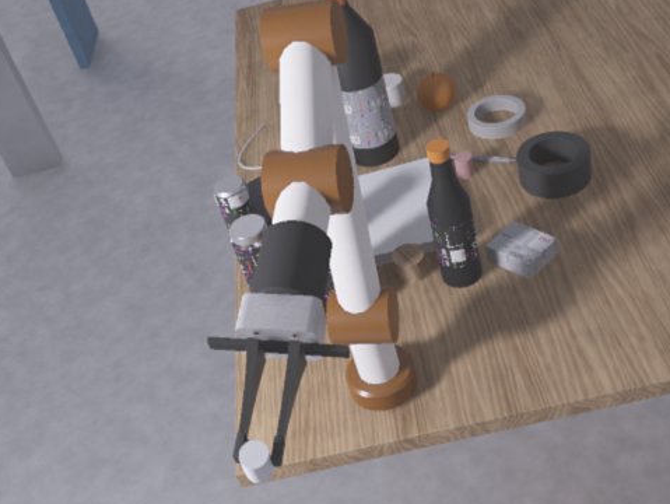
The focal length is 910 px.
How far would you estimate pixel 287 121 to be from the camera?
0.91 m

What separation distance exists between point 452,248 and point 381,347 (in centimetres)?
20.9

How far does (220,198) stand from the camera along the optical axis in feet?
4.57

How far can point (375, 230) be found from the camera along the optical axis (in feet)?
4.66

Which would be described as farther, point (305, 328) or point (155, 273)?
point (155, 273)

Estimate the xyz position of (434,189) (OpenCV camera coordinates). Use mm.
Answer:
(133, -84, 1219)

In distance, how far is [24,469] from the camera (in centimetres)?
239.8

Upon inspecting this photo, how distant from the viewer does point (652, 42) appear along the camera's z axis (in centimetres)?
167.5

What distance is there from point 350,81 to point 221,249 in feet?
4.93

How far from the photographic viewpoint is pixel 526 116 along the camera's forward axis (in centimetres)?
159.1

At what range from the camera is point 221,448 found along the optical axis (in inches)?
90.50

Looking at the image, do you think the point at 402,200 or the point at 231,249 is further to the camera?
the point at 231,249

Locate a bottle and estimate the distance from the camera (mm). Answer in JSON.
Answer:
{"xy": [365, 93], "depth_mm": 1488}

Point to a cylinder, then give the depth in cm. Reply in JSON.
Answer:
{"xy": [256, 461], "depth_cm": 73.1}

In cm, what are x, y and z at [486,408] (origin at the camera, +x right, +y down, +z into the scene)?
(18.9, 19.5, 114.5)

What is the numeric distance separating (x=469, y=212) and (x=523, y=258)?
114 millimetres

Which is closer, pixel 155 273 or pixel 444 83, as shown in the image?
pixel 444 83

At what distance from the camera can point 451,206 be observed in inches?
48.01

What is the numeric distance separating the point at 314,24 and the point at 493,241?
1.722ft
